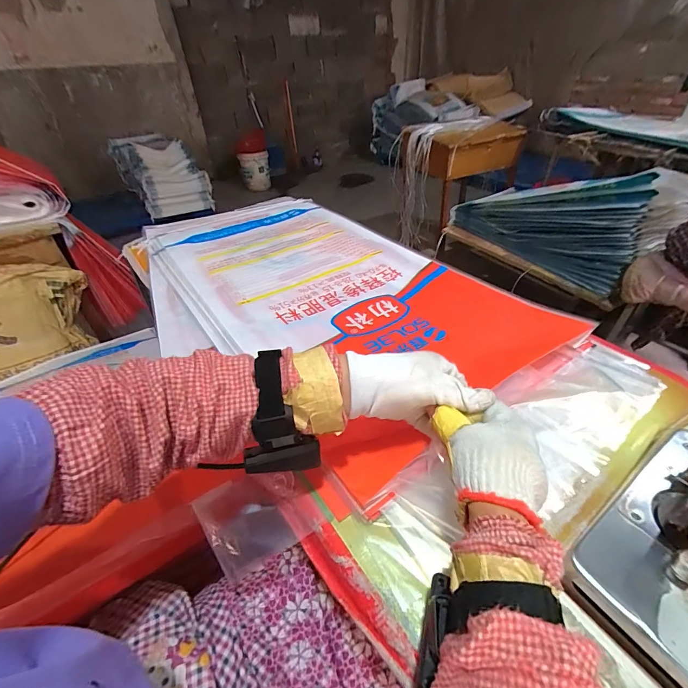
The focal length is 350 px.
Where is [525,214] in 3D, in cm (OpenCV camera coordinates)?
(86.4, -61.3, 161.5)

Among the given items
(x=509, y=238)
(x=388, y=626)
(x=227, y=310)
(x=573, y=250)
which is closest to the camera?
(x=388, y=626)

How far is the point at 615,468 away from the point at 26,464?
0.502m

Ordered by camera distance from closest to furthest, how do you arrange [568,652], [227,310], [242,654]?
[568,652]
[242,654]
[227,310]

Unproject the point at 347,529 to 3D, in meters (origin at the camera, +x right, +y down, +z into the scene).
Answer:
(0.005, 0.185, 0.346)

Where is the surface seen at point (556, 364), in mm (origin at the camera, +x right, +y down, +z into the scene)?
(298, 29, 471)

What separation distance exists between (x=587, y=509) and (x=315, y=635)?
1.009 ft

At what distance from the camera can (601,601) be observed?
271 mm

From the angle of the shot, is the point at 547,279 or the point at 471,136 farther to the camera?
the point at 471,136

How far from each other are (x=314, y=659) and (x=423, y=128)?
2.228 meters

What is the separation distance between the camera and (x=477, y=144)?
6.180 feet

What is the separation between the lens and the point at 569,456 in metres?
0.374

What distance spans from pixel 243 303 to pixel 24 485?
1.539 feet

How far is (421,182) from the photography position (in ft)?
7.225

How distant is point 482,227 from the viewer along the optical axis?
181.9 centimetres

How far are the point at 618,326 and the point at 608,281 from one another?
0.190m

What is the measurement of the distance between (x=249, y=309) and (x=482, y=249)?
1.581 metres

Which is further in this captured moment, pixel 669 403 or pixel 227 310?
pixel 227 310

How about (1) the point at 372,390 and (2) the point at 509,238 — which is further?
(2) the point at 509,238

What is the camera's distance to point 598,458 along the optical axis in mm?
371

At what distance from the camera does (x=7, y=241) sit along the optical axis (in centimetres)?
93.0

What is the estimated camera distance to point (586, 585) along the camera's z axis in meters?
0.280

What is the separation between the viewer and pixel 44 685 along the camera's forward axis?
17.0 centimetres
